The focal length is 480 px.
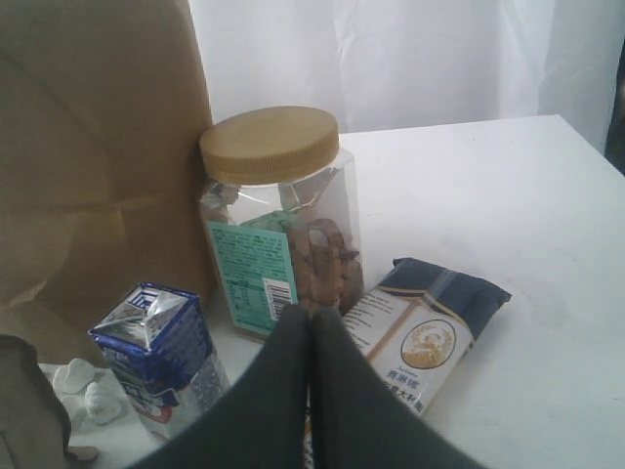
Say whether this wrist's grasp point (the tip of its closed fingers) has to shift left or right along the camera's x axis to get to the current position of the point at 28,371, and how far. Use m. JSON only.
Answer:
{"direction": "left", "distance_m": 0.160}

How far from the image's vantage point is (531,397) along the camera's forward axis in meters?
0.314

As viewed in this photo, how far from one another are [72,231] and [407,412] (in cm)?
31.7

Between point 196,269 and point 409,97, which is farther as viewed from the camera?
point 409,97

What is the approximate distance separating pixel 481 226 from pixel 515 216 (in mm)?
38

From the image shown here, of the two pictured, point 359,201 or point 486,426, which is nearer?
point 486,426

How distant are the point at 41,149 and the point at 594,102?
0.796m

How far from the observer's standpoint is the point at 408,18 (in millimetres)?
740

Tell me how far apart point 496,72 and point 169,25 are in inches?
23.88

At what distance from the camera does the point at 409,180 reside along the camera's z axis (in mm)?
601

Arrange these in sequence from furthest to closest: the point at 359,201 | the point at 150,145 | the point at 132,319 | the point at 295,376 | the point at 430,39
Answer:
the point at 430,39, the point at 359,201, the point at 150,145, the point at 132,319, the point at 295,376

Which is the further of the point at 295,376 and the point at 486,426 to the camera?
the point at 486,426

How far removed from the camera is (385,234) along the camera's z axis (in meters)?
0.504

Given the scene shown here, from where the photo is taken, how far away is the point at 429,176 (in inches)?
23.70

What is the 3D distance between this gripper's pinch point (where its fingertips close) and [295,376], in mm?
35

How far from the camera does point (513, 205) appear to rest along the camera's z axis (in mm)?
518

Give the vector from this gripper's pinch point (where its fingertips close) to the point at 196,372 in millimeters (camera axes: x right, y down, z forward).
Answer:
(-67, 62, 166)

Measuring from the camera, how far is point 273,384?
0.081 m

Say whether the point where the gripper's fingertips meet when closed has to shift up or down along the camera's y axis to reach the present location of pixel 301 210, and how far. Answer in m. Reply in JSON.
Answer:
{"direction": "up", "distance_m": 0.034}

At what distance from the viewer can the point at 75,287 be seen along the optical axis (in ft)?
1.169

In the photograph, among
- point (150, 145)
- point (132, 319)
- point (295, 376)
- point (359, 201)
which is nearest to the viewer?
point (295, 376)

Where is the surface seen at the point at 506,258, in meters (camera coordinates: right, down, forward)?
(0.179, 0.041, 0.443)

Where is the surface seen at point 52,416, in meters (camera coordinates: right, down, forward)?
(-0.154, 0.120, 0.289)

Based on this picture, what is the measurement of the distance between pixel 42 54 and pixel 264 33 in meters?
0.535

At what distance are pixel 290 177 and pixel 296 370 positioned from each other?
0.227 metres

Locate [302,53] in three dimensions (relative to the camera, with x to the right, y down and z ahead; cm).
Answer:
(-1.5, -26.0, 78.0)

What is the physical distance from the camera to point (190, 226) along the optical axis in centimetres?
37.5
